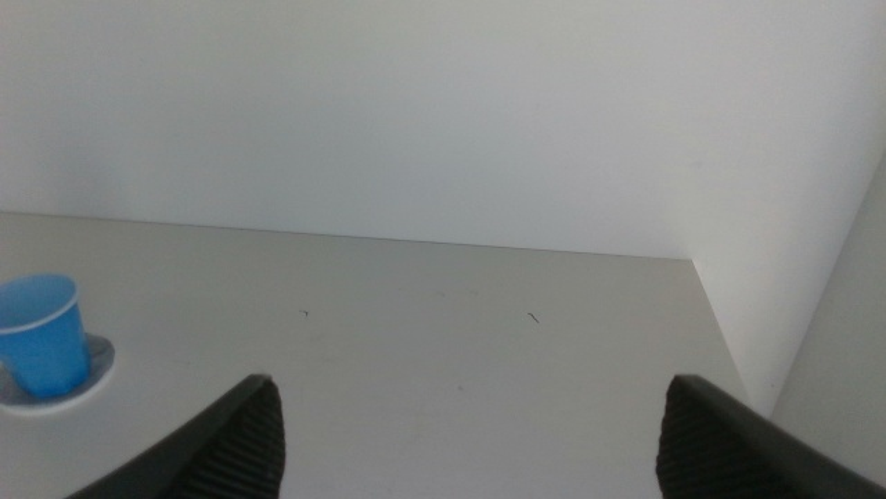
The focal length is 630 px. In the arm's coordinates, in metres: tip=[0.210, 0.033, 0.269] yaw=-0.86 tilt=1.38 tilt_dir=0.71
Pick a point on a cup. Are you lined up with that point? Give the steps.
Cup: pixel (40, 333)
Where the gripper would land if lowered vertically: below the image
Gap right in the image: about -0.284 m
Gap up in the image: about 0.252 m
Image right, in the arm's axes = (cos(yaw), sin(yaw)) = (cos(-0.86), sin(-0.86)) = (0.652, -0.758)
Image up, in the arm's axes = (-sin(yaw), cos(yaw)) = (0.758, 0.652)
Move = gap right * image right + gap up * image up = -0.284 * (0.652, -0.758) + 0.252 * (0.758, 0.652) = (0.006, 0.380) m
Goal = tip + move = (0.210, 0.033) + (0.006, 0.380) = (0.216, 0.413) m
Distance to move = sqrt(0.006^2 + 0.380^2) = 0.380 m
Lined up (within 0.02 m)? 0.380 >= 0.02, so no
